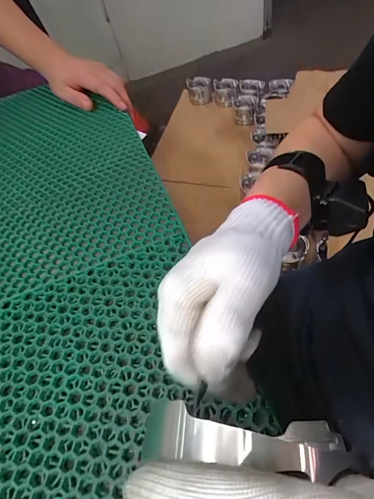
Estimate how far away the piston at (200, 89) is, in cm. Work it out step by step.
Endpoints: (199, 76), (199, 105)
Physical size ≈ 14.2 cm
Size in the image = 105 − 76 = 29 px
Focal length ≈ 300 px
Depth = focal length × physical size / size in the image = 300 × 14.2 / 29 = 146.9 cm
